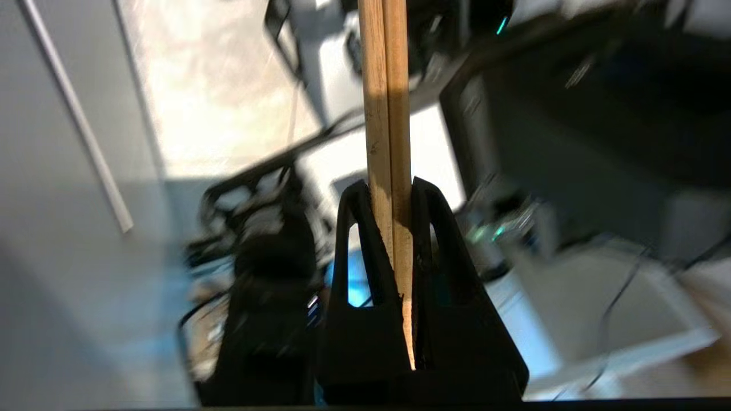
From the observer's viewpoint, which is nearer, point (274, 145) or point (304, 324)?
point (304, 324)

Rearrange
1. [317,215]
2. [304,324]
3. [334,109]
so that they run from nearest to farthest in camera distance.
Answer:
[304,324] < [317,215] < [334,109]

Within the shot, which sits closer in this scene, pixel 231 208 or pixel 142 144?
pixel 231 208

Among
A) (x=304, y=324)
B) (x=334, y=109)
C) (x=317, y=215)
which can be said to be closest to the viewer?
(x=304, y=324)

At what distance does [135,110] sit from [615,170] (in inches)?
36.24

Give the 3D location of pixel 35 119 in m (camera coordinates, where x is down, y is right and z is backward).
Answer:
(-0.089, -0.315, -0.349)

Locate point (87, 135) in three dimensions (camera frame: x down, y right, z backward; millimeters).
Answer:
(-104, -375, -494)

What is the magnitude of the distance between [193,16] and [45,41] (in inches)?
20.20

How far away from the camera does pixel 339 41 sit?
26.84 inches

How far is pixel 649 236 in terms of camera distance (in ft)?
0.740

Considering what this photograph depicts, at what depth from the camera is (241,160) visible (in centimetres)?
120.9

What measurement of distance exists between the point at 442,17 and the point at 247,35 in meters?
0.476

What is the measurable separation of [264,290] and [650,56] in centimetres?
37.5

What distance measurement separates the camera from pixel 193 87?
0.960 meters

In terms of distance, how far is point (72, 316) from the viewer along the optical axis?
392mm

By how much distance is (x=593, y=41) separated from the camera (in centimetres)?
33.2

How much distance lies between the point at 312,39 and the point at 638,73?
0.537 metres

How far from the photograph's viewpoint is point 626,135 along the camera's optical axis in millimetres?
250

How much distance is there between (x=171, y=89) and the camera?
0.946 meters

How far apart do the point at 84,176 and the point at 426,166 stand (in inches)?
17.13

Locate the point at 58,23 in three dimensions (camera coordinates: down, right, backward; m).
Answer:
(-0.219, -0.355, -0.424)

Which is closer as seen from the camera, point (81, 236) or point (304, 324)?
point (304, 324)

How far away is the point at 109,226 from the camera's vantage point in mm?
561
